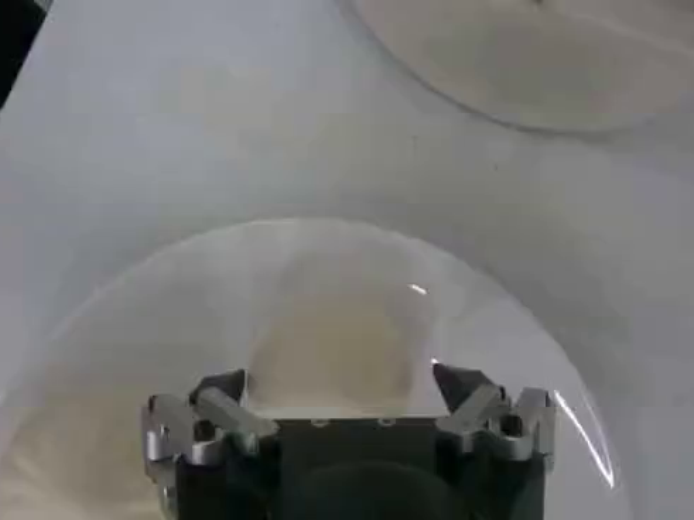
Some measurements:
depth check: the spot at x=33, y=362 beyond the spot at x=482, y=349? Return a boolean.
false

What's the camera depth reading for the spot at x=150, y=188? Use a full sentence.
Looking through the camera, the spot at x=150, y=188 is about 241 millimetres away.

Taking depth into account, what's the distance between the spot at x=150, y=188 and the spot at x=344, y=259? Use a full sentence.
In the real scene, the spot at x=150, y=188 and the spot at x=344, y=259 are separated by 112 millimetres, point to point.

